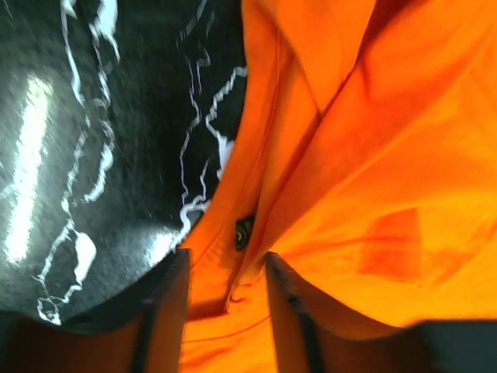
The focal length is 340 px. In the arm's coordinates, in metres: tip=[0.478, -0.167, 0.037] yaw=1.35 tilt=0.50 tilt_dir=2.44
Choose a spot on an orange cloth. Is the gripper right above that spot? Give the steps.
Orange cloth: pixel (370, 165)
Where the gripper would land: (218, 239)
Gap right in the picture ≈ 0.067 m
Gap up in the picture ≈ 0.036 m
Picture right, in the arm's axes = (cos(yaw), sin(yaw)) = (cos(1.35), sin(1.35)) = (0.219, 0.976)
Picture up, in the arm's axes = (-sin(yaw), cos(yaw)) = (-0.976, 0.219)
Move = gap right × picture right + gap up × picture up = 0.067 × (0.219, 0.976) + 0.036 × (-0.976, 0.219) = (-0.020, 0.073) m
New position = tip + move = (0.478, -0.167) + (-0.020, 0.073) = (0.458, -0.094) m
Length of the move = √((-0.020)² + 0.073²) = 0.076 m
Lined up (within 0.02 m)? 0.076 ≥ 0.02, so no
